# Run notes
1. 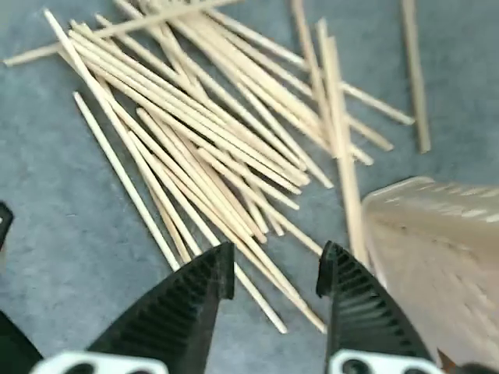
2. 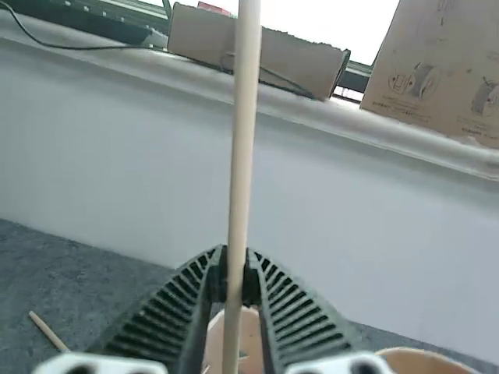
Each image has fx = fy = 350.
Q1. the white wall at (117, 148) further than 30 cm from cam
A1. yes

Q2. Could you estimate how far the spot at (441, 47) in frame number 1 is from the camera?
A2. about 29.8 cm

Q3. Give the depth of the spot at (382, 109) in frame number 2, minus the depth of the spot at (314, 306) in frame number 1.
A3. 11.8 cm

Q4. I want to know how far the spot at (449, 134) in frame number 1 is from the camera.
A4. about 30.1 cm

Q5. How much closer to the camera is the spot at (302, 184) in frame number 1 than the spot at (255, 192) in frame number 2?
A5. 15.5 cm

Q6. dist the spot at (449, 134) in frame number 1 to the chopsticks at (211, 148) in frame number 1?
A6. about 20.1 cm

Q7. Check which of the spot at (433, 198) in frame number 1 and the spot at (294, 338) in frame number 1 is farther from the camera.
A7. the spot at (294, 338) in frame number 1

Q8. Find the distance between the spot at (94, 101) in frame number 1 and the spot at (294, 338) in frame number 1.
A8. about 24.3 cm

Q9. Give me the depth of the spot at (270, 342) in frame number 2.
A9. about 8.5 cm

